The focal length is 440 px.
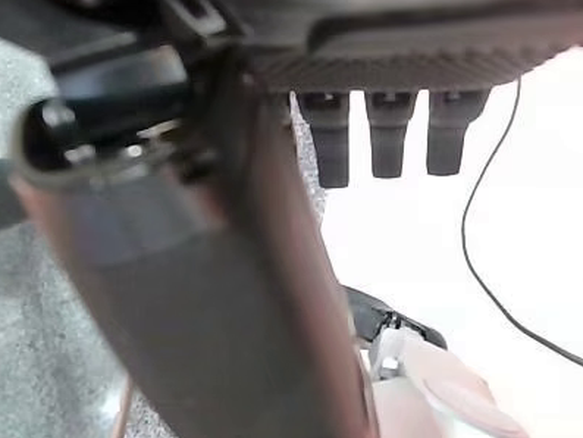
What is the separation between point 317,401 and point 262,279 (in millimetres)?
28

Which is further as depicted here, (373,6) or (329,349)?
(329,349)

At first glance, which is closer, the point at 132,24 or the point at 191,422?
the point at 132,24

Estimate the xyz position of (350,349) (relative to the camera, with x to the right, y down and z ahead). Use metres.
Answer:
(0.012, 0.025, 0.086)

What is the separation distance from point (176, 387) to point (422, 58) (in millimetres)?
63

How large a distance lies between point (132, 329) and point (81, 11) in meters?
0.043

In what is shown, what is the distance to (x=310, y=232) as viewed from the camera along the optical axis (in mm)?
77

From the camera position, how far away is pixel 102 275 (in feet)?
0.210

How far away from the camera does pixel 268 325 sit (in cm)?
7.0

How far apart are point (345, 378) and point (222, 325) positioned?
1.15 inches

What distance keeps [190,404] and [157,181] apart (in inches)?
1.54

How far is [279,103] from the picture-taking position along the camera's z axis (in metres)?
0.071

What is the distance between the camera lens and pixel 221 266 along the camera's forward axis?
0.064 meters

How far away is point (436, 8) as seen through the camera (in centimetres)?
5.0

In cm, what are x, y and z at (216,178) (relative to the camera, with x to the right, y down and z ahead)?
(-1.0, -0.5, 6.0)

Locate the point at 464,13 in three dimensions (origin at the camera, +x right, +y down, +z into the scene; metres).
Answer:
(0.020, -0.024, 0.050)

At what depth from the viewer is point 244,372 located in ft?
0.240

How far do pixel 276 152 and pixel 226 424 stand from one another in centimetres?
4.7

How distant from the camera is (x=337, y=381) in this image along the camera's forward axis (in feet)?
0.267

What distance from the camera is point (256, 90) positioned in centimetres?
6.4
